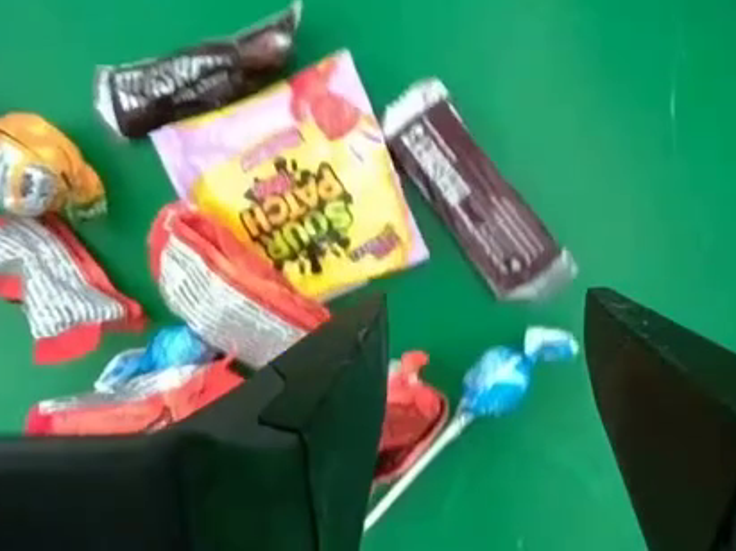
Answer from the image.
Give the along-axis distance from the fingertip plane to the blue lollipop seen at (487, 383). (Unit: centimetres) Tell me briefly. About 6.4 centimeters.
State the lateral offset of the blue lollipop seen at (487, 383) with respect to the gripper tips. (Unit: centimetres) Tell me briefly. Just about 0.9 centimeters right.
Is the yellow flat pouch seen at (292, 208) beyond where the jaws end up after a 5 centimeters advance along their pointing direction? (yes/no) Yes.
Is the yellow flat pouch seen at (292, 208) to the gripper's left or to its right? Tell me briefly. Hmm, left.
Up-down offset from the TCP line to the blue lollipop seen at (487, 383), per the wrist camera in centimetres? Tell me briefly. That's 5.9 centimeters down, gripper frame.
